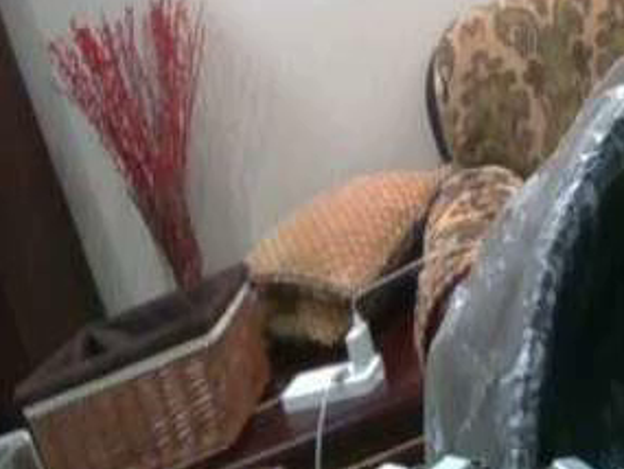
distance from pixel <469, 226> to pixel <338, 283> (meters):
0.34
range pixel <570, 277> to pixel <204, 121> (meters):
2.03
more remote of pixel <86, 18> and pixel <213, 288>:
pixel <86, 18>
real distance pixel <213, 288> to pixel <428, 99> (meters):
0.75
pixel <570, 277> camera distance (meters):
0.22
